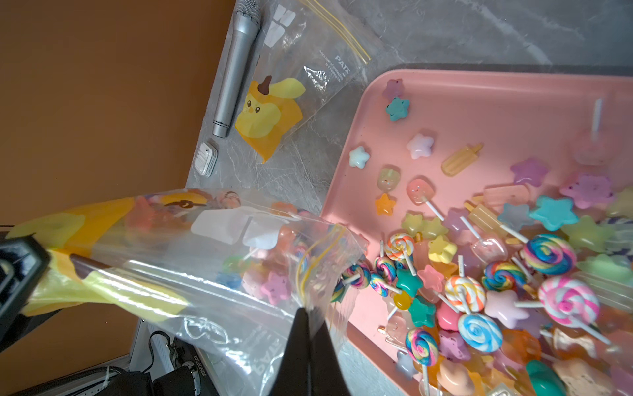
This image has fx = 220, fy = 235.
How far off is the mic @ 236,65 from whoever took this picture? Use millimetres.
411 mm
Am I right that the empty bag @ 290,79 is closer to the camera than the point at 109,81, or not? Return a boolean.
True
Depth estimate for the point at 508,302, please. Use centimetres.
15.7 cm
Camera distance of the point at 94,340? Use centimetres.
56.0 cm
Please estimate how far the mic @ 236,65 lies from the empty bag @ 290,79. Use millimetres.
188 mm
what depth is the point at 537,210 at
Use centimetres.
16.1 cm
